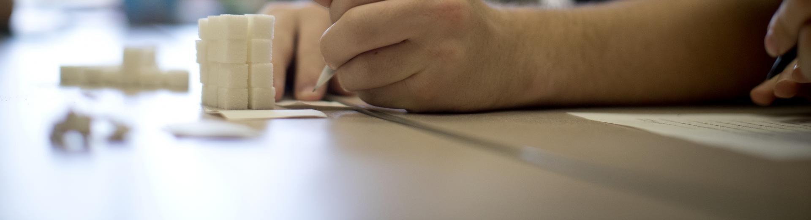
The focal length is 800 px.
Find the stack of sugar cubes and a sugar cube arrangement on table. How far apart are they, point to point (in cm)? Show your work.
Stack of sugar cubes: at (237, 61), depth ≈ 46.5 cm
Sugar cube arrangement on table: at (126, 74), depth ≈ 61.4 cm
Gap across the image ≈ 11.7 cm
Depth gap = 61.4 - 46.5 = 14.9 cm
Total distance = √(gap across the image² + depth gap²) = √(11.7² + 14.9²) = 18.9 cm
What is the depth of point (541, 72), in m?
0.532
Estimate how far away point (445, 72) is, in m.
0.478
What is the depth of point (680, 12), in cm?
58.7
